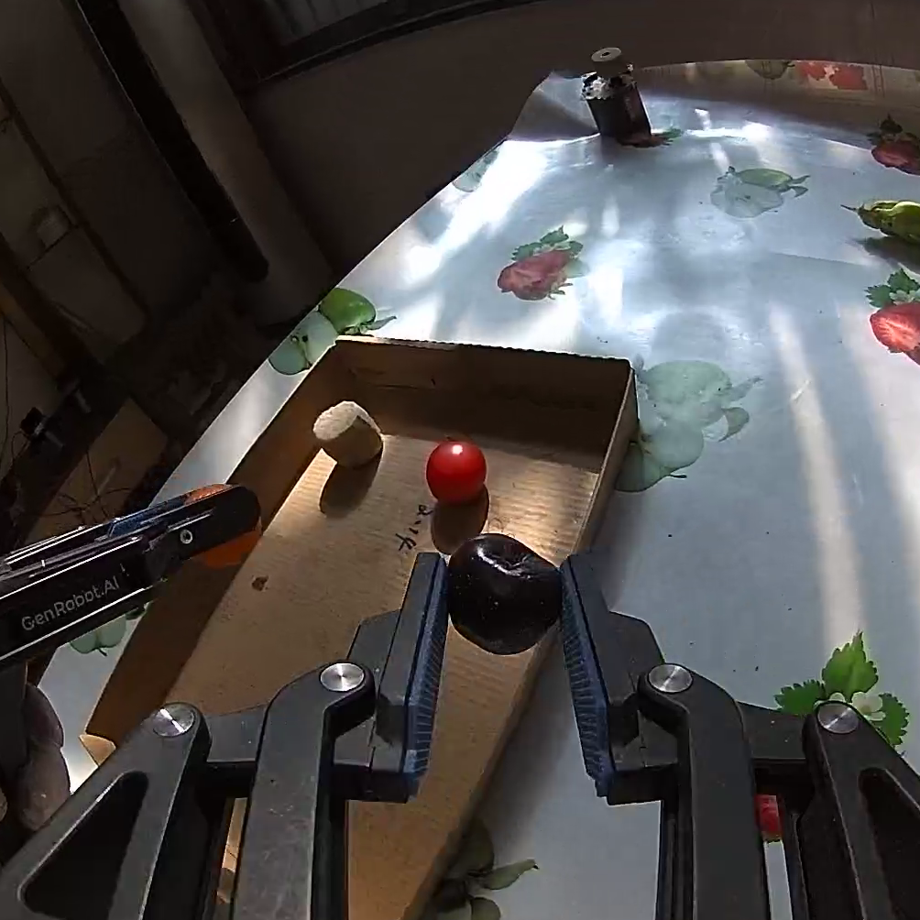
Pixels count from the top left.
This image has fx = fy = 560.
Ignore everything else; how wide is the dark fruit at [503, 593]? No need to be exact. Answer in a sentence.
The real width of the dark fruit at [503, 593] is roughly 0.03 metres.

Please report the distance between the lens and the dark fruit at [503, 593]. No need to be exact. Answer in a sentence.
The range from the camera to the dark fruit at [503, 593] is 0.11 metres.

